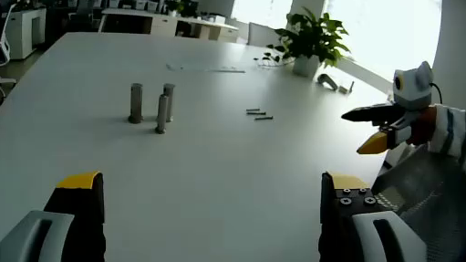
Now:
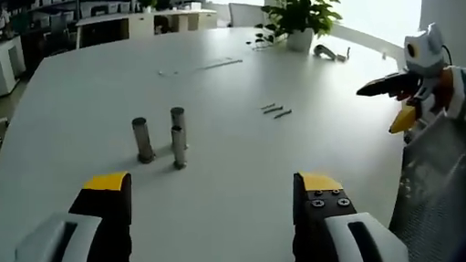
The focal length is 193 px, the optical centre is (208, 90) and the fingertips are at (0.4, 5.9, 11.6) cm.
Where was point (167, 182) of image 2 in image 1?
[146, 141]
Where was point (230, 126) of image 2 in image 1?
[213, 116]
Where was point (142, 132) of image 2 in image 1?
[137, 97]
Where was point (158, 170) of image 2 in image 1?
[141, 129]
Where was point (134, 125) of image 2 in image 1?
[132, 90]
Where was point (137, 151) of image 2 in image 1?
[129, 113]
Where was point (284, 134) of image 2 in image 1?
[260, 135]
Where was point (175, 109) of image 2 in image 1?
[167, 84]
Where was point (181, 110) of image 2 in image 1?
[172, 86]
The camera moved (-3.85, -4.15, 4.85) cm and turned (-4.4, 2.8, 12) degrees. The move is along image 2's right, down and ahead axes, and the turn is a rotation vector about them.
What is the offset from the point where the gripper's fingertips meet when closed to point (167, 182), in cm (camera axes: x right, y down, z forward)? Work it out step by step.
Same point in image 1: (146, 141)
Lens distortion: too large to triangulate
Depth ≈ 22.1 cm
Right of the camera ≈ -5.2 cm
Down from the camera ≈ 11.6 cm
From the fingertips = (right, down, depth) - fingertips = (-5.2, 11.6, 22.1) - (0.4, 5.9, 11.6) = (-5.6, 5.7, 10.5) cm
Between the fingers? no
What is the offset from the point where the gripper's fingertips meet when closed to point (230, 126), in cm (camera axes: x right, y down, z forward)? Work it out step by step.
Same point in image 1: (213, 116)
Lens distortion: small
Without the rotation = (213, 116) rotated by (4.4, -2.8, -12) degrees = (207, 101)
Shift in y = 101 - 126 = -25 px
Pixels from centre = 101 - 90 = 11 px
Depth = (focal length · move down - pixels from centre · move ahead) / shift = (193 · (-4.15) - 11 · 4.85) / (-25) = (-800.95 - 53.35) / (-25) = -854.3 / (-25) = 34.2 cm
Right of the camera ≈ 4.0 cm
Down from the camera ≈ 6.5 cm
From the fingertips = (right, down, depth) - fingertips = (4.0, 6.5, 34.2) - (0.4, 5.9, 11.6) = (3.6, 0.6, 22.6) cm
Between the fingers? no
